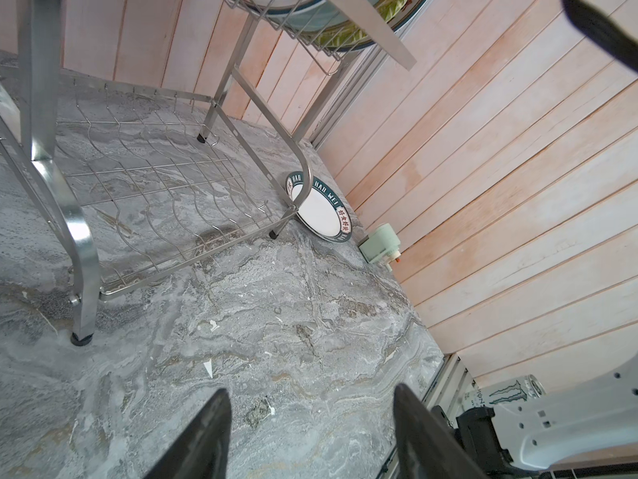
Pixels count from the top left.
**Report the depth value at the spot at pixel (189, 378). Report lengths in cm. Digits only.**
29.0

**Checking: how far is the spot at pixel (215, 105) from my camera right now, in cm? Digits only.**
47.9

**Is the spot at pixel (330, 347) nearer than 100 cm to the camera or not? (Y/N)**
Y

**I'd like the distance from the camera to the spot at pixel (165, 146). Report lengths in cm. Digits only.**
45.9

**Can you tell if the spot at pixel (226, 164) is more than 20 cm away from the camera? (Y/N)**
Y

